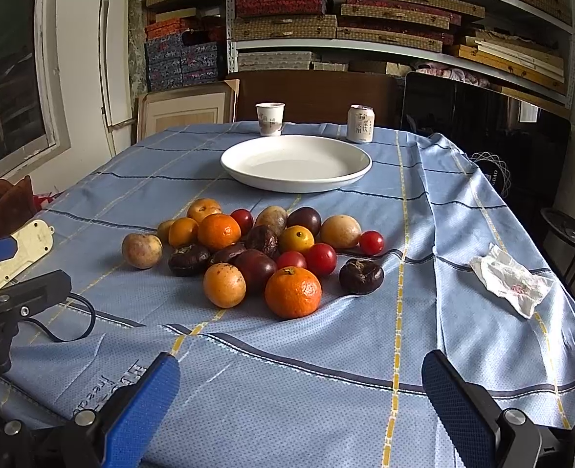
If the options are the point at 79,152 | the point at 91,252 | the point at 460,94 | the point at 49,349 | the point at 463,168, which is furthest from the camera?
the point at 79,152

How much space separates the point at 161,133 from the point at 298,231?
745mm

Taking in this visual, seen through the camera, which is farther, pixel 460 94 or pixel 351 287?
pixel 460 94

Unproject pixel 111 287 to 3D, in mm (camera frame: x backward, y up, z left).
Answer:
(-273, -50, 185)

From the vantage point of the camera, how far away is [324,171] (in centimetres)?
52.5

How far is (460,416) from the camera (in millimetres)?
67

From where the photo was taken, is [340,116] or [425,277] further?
[340,116]

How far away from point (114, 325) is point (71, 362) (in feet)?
0.174

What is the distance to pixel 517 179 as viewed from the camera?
1.221 m

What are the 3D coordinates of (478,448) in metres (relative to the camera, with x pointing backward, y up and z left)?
(-0.053, -0.056, -0.051)

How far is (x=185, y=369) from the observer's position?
7.16 inches

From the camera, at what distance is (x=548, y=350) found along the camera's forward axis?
18.3cm

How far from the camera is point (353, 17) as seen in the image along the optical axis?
1.226m

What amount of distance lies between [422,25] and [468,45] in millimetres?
252

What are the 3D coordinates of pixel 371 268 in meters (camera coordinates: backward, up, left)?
(-0.273, -0.031, -0.079)

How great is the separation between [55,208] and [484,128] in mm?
1654

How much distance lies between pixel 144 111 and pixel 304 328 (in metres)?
1.827

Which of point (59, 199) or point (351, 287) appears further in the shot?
point (59, 199)

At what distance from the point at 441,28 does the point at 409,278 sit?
4.873ft

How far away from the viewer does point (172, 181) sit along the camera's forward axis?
52.2 cm

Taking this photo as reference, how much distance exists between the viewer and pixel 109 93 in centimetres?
139.8

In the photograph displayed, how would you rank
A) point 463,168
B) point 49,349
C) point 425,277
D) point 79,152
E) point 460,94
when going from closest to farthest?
point 49,349 → point 425,277 → point 463,168 → point 460,94 → point 79,152

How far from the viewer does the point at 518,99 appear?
1.056m
